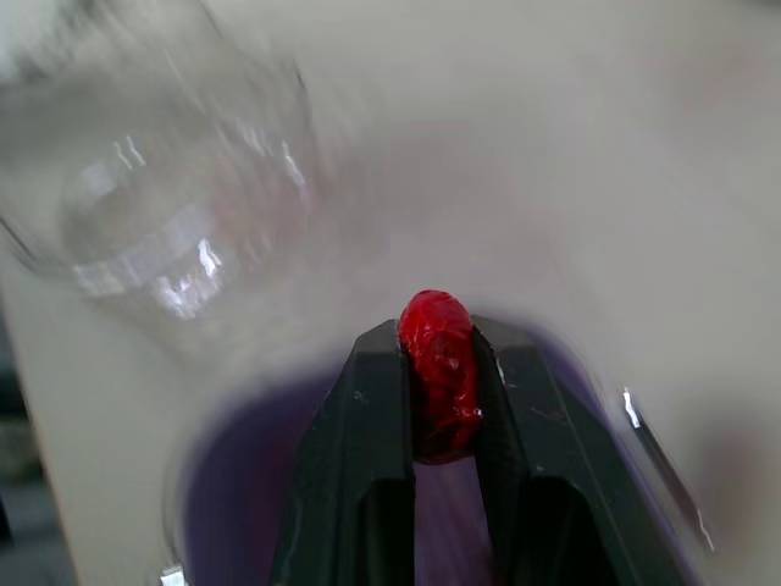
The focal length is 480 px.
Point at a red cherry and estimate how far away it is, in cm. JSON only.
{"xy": [441, 365], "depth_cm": 7.5}
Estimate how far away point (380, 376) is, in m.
0.069
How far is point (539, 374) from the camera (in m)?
0.068
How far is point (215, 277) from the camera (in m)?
0.271
